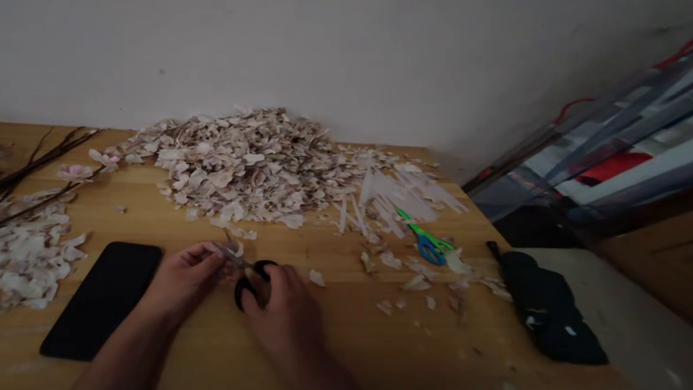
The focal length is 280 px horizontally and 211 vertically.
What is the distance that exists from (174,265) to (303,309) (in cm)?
16.3

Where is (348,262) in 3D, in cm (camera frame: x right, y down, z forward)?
(-0.4, 13.5, 48.7)

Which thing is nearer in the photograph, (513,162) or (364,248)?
(364,248)

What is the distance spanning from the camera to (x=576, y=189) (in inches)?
82.61

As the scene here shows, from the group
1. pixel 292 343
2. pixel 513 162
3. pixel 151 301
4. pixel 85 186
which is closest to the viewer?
pixel 151 301

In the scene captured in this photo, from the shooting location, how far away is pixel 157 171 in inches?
18.28

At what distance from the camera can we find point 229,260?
346mm

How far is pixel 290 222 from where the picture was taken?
0.495m

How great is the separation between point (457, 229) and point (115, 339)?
566mm

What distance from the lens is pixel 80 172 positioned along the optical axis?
1.173 feet

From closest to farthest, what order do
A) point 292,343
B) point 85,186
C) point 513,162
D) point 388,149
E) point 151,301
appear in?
1. point 151,301
2. point 292,343
3. point 85,186
4. point 388,149
5. point 513,162

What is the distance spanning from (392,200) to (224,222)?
33.2 cm

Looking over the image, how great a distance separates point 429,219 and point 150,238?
0.495 meters

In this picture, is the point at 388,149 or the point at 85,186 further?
the point at 388,149

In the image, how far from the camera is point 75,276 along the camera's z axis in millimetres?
312

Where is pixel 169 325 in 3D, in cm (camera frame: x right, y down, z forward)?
(-19.1, 19.2, 29.9)

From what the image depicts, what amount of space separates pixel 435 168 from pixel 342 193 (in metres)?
0.285

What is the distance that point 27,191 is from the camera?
1.127 ft

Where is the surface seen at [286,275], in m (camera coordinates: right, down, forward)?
(-0.078, 0.134, 0.378)

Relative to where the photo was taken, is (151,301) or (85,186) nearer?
(151,301)

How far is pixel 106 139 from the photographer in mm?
471

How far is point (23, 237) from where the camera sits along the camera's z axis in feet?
1.005

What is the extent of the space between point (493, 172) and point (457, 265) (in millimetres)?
434
